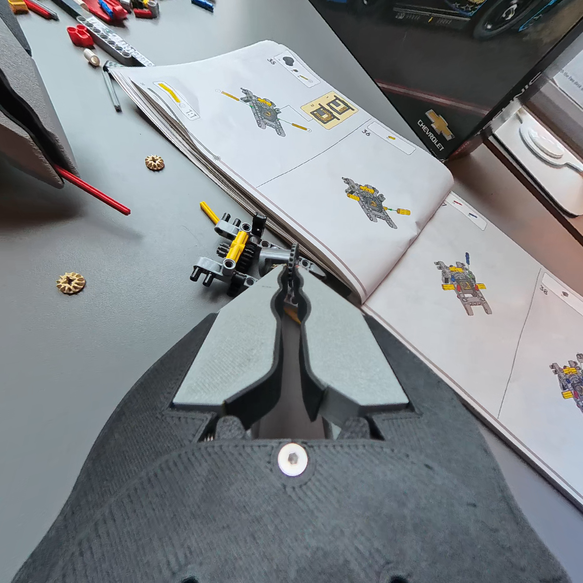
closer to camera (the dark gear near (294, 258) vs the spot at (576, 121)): dark gear near (294, 258)
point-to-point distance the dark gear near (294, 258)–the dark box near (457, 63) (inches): 11.0
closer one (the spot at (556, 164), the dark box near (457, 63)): dark box near (457, 63)
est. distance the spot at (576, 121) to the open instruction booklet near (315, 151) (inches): 10.7
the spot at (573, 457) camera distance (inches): 7.3
